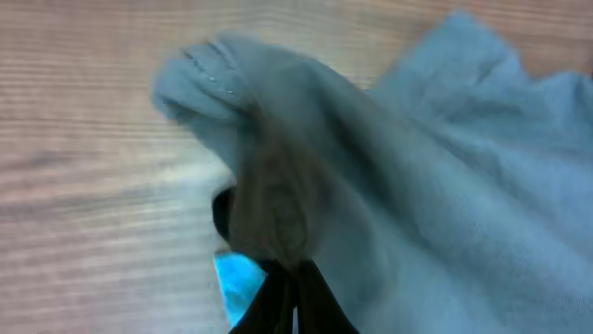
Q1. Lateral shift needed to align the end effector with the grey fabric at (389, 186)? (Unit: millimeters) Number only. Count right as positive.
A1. 57

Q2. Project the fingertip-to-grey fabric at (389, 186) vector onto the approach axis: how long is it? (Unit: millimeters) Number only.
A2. 88

